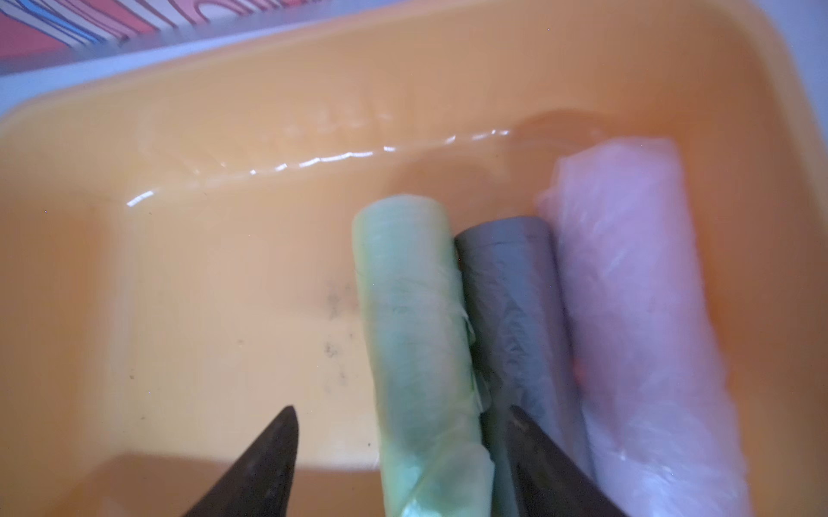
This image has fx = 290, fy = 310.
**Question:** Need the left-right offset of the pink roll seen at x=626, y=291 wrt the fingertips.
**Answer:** Right by 3.3 inches

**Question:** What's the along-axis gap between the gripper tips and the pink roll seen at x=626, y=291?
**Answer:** 1.2 inches

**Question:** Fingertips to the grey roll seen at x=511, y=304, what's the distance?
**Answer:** 2.4 inches

